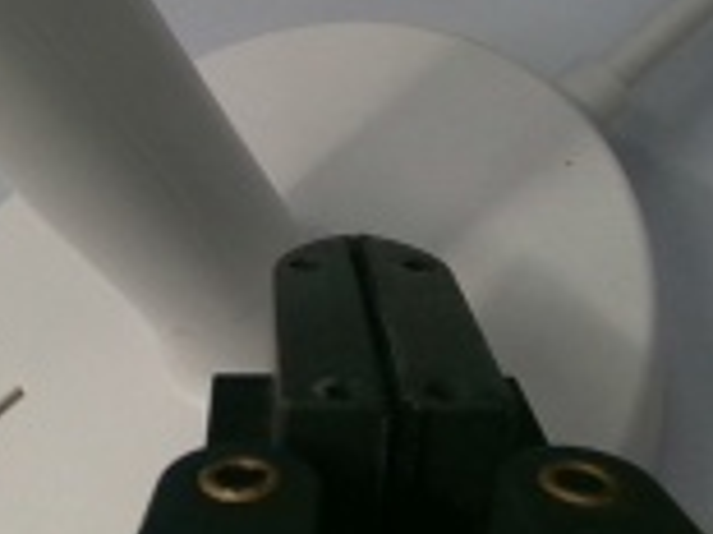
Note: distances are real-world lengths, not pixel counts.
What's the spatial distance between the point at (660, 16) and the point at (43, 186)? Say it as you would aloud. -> One hundred fourteen millimetres
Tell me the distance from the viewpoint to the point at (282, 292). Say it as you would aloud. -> Ninety-one millimetres
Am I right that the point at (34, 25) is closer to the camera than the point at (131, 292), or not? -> Yes
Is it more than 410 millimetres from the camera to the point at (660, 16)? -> No
